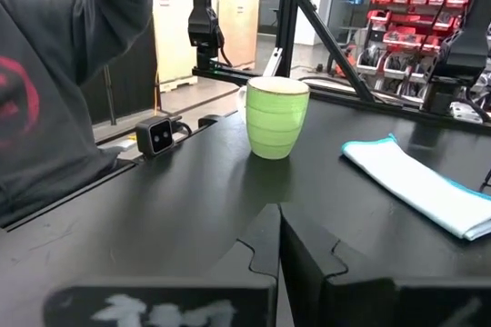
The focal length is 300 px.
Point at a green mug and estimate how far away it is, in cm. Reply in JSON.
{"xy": [272, 99], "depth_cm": 38.6}
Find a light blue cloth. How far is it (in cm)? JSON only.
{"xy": [466, 212], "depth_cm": 32.6}
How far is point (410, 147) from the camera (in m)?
0.509
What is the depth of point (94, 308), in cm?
3.4
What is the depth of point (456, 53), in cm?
54.8
